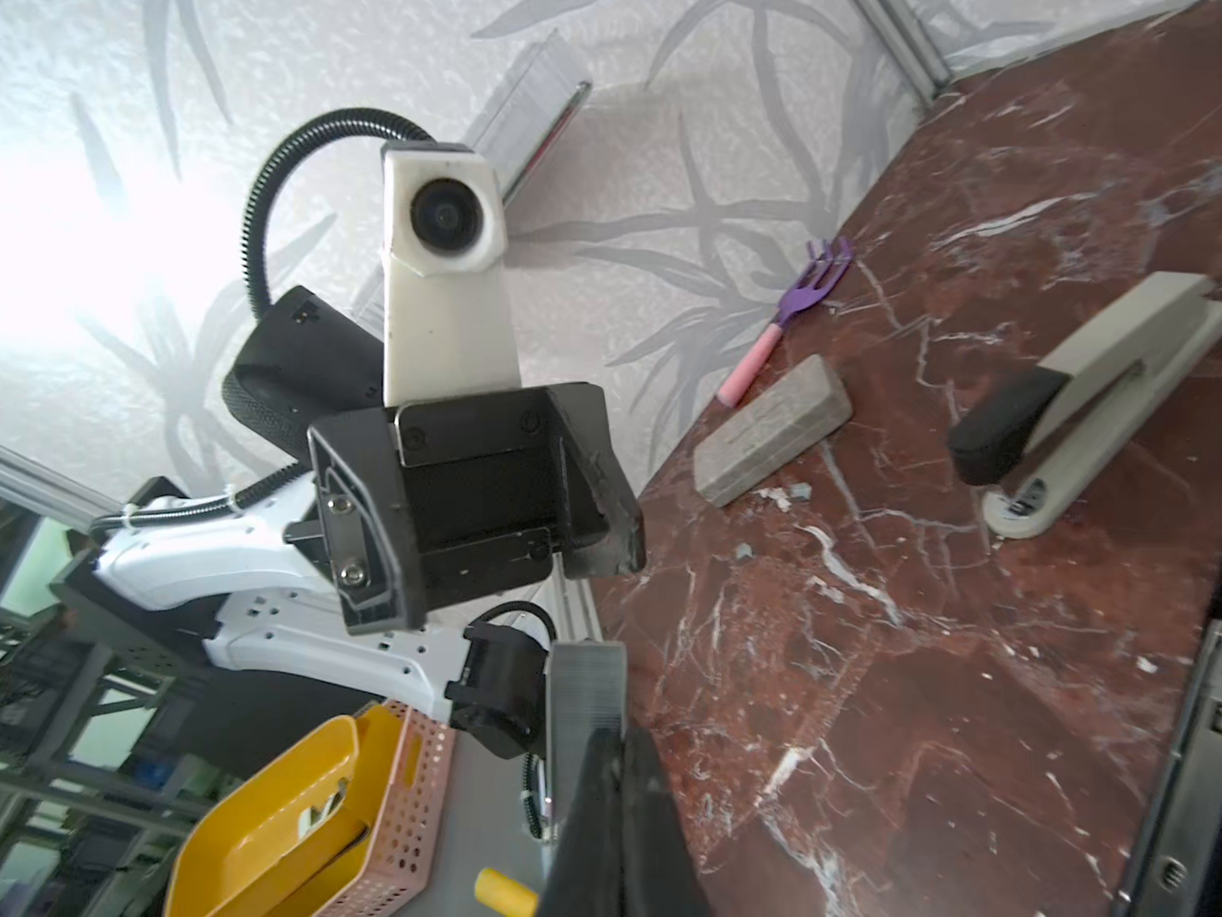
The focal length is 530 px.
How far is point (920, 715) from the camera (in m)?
0.30
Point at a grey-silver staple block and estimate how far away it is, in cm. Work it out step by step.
Position in the image: (800, 411)
Opposite edges: (694, 482), (839, 381)
Span in the image = √((839 - 694)² + (482 - 381)²) = 177 px
Actual span ≈ 16.5 cm
Distance from the camera = focal length × actual span / span in the image = 530 × 16.5 / 177 = 49.4 cm
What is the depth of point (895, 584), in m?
0.35
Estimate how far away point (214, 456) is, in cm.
68.3
